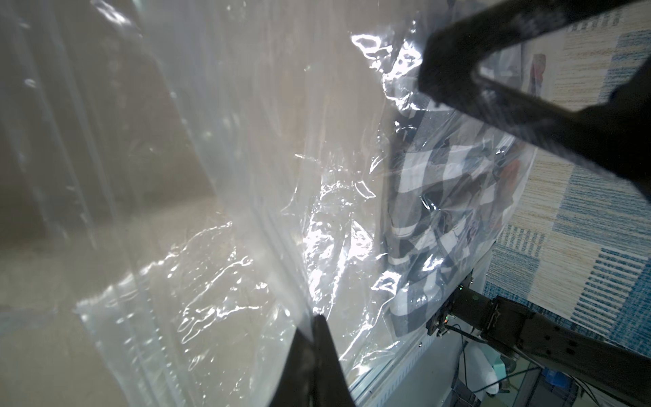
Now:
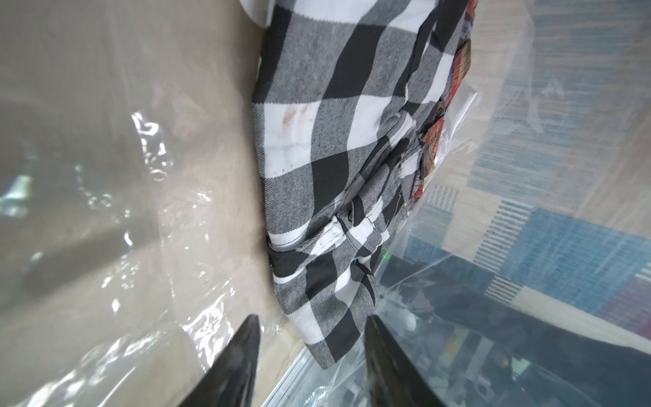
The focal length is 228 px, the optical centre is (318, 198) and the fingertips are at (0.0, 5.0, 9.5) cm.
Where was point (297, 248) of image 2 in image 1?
[409, 239]
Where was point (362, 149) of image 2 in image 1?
[452, 180]
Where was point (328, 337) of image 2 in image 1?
[409, 314]
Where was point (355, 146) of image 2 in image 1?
[448, 178]
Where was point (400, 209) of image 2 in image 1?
[480, 231]
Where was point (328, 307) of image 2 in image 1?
[416, 295]
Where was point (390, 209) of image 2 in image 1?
[471, 228]
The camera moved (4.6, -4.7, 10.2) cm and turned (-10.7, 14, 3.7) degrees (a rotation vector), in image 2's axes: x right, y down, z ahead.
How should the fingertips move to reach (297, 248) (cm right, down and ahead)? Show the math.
Match in image 1: (409, 239)
Lens distortion: small
Without the rotation = (409, 239) rotated by (10.7, -14, -3.7) degrees = (349, 191)
Disparity in y = 191 - 248 = -57 px
Pixels from centre = 191 - 198 = -7 px
Depth = (focal length · move down - pixels from centre · move ahead) / disparity = (228 · (-4.7) - (-7) · 10.2) / (-57) = (-1071.6 - (-71.4)) / (-57) = -1000.2 / (-57) = 17.5 cm
Right of the camera ≈ -1.6 cm
Down from the camera ≈ 3.6 cm
Offset = (right, down, depth) - fingertips = (-1.6, 3.6, 17.5) - (0.0, 5.0, 9.5) = (-1.6, -1.4, 8.0) cm
Between the fingers? no
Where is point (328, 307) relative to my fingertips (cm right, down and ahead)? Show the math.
Match in image 1: (416, 295)
Lens distortion: small
Without the rotation = (416, 295) rotated by (10.7, -14, -3.7) degrees = (356, 239)
Disparity in y = 239 - 307 = -68 px
Pixels from centre = 239 - 198 = 41 px
Depth = (focal length · move down - pixels from centre · move ahead) / disparity = (228 · (-4.7) - 41 · 10.2) / (-68) = (-1071.6 - 418.2) / (-68) = -1489.8 / (-68) = 21.9 cm
Right of the camera ≈ 0.9 cm
Down from the camera ≈ 9.8 cm
Offset = (right, down, depth) - fingertips = (0.9, 9.8, 21.9) - (0.0, 5.0, 9.5) = (0.9, 4.8, 12.4) cm
Between the fingers? no
